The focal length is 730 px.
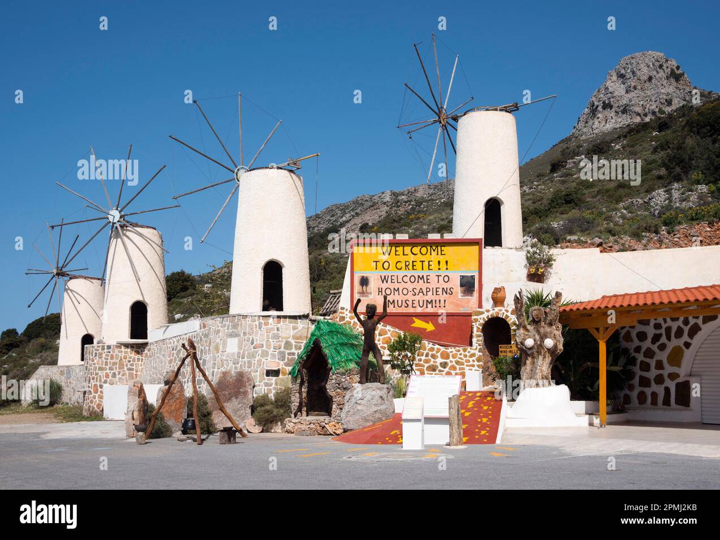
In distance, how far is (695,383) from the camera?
55.4 ft

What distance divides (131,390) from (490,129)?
14.4 meters

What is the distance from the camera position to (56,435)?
19.3 meters

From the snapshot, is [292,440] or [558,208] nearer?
[292,440]

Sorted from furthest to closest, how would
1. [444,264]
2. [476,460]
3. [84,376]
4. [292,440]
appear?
1. [84,376]
2. [444,264]
3. [292,440]
4. [476,460]

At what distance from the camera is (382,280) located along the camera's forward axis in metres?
22.6

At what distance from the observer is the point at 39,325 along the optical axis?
6056 cm

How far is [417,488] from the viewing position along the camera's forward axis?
8.03 meters

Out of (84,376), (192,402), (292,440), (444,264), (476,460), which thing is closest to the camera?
(476,460)

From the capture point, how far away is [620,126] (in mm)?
61770

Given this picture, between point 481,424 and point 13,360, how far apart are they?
1779 inches

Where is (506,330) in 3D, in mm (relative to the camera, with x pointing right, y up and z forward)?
(4492, -1862, 22229)

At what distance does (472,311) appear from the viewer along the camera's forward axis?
854 inches

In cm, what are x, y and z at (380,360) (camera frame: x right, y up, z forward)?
(51, -224, 1805)

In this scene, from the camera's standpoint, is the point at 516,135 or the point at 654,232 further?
the point at 654,232

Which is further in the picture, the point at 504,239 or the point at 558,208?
the point at 558,208

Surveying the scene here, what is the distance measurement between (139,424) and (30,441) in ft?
10.9

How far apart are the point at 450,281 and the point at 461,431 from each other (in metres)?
9.89

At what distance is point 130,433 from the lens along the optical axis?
17.5 meters

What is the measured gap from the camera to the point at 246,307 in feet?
70.6

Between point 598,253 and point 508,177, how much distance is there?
14.1 ft

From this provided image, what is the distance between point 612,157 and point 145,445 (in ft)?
137

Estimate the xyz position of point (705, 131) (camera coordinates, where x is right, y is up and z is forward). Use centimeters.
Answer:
(2079, 833, 4386)
